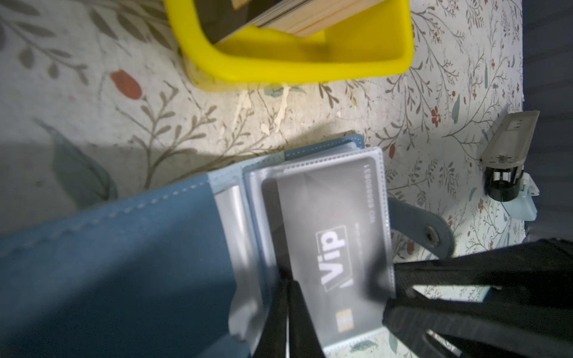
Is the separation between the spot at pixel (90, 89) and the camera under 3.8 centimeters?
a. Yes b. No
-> b. No
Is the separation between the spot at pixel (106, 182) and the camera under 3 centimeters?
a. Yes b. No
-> b. No
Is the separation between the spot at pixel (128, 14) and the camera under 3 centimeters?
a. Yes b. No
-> b. No
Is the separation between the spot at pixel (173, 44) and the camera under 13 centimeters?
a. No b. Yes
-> b. Yes
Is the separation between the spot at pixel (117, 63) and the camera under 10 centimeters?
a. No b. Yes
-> b. Yes
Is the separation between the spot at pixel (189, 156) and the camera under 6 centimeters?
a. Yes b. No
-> b. No
